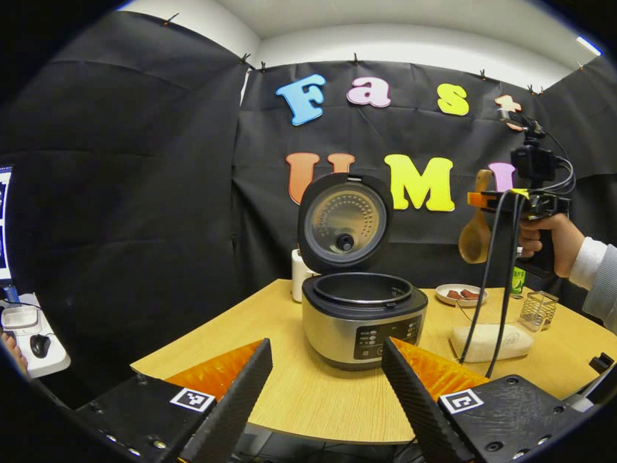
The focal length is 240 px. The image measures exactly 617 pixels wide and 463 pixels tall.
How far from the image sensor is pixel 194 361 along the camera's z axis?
1.084ft

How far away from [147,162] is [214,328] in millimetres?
679

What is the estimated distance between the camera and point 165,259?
2.543ft

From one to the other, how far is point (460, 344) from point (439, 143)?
960 millimetres

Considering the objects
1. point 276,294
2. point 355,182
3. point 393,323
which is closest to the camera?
point 393,323

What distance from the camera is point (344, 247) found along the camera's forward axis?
0.520 metres

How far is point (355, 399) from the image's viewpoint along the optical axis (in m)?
0.253

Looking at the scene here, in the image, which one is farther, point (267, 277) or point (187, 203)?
point (267, 277)

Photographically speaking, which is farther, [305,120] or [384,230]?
[305,120]

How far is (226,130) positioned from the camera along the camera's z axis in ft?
3.213

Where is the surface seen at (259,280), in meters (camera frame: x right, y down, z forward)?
(-0.222, 0.247, 1.030)

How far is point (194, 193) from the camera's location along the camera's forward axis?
2.879ft

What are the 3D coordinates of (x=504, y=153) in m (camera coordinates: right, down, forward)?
(0.933, -0.456, 0.806)

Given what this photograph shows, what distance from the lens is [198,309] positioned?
2.875 feet

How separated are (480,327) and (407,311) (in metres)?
0.213

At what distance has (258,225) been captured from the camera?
1.036 m

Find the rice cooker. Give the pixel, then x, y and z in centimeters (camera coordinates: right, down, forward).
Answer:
[362,319], at (7.5, 14.3, 31.2)

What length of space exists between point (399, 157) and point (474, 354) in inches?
36.11
